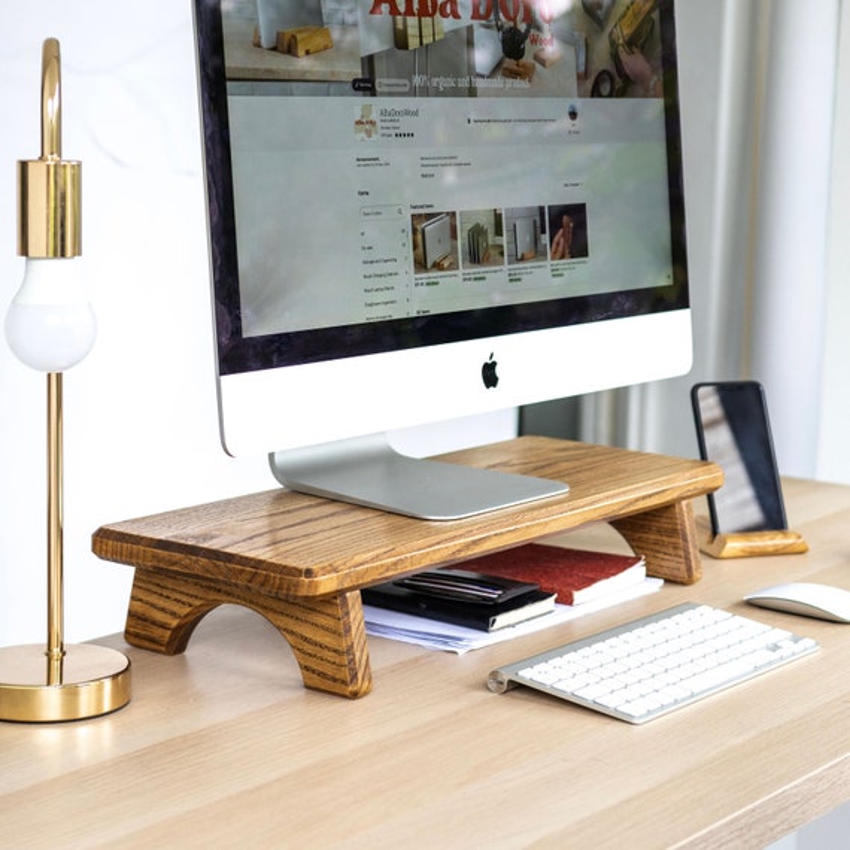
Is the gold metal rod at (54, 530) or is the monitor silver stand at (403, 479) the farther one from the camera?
the monitor silver stand
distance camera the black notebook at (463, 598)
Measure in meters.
1.710 m
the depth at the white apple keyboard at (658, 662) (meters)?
1.621 m
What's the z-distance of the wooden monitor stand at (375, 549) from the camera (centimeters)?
158.0 cm
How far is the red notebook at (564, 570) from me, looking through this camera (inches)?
72.0 in
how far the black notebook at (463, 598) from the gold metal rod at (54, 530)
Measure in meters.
0.358 m
